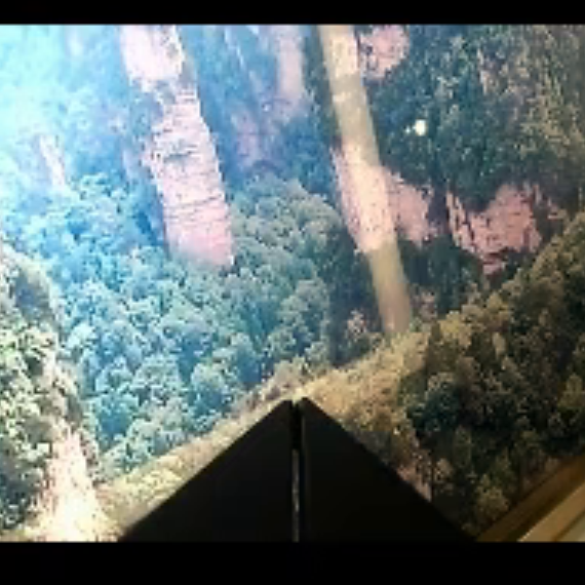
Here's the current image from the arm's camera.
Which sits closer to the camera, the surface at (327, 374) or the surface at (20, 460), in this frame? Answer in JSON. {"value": "surface at (20, 460)"}
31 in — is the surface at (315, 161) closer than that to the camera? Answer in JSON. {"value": true}
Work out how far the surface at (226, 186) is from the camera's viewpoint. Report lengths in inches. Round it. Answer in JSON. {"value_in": 18}
